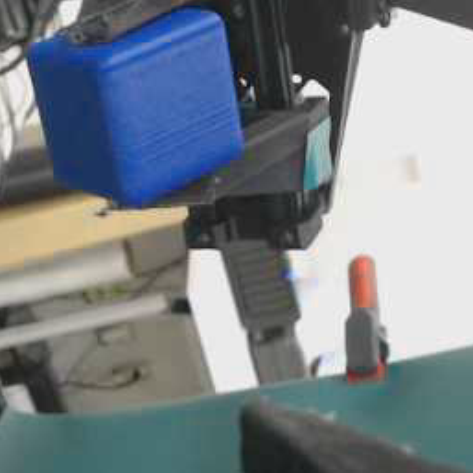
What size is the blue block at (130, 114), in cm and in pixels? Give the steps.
Physical span ≈ 5.1 cm
Edges: (46, 132), (235, 92)
Span in pixels = √((235 − 46)² + (132 − 92)²) = 193 px
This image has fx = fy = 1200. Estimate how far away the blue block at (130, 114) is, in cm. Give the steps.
Distance from the camera = focal length × physical span ÷ span in pixels = 1200 × 5.1 ÷ 193 = 31.7 cm
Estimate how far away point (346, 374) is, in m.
0.90
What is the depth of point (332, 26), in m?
0.39
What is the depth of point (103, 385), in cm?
229.0
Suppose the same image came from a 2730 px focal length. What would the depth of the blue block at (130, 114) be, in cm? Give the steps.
Distance from the camera = focal length × physical span ÷ span in pixels = 2730 × 5.1 ÷ 193 = 72.1 cm
